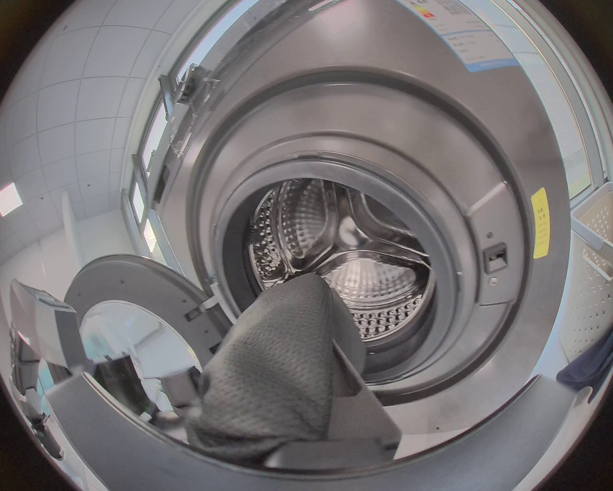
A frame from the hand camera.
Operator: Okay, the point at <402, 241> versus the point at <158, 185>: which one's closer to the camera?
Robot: the point at <158, 185>
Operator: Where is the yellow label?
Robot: It is on the front of the grey machine, to the right of the round opening.
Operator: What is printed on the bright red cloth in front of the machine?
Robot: The cloth there is dark grey, not red, and no print is visible on it.
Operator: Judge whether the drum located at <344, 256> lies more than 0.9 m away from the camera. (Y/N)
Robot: N
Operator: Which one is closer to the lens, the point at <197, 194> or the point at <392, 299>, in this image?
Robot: the point at <197, 194>
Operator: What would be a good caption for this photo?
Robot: A gripper holds a dark cloth in front of an open front-loading washing machine.
